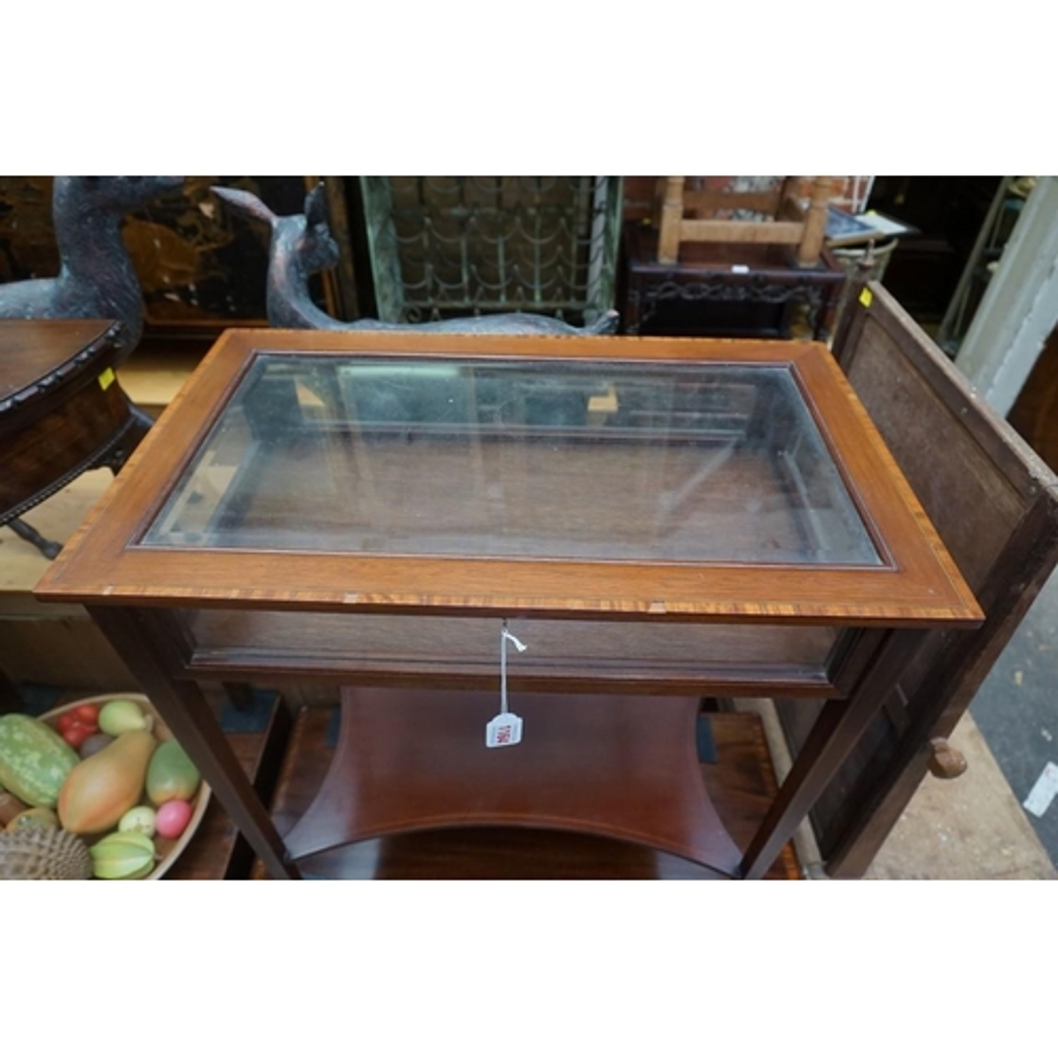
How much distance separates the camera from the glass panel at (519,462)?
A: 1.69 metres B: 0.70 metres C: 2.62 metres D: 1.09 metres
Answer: B
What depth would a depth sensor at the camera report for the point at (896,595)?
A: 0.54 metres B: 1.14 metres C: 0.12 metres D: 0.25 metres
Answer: A
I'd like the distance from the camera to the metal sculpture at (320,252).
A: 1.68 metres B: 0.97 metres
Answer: B
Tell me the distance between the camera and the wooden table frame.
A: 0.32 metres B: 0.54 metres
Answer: B
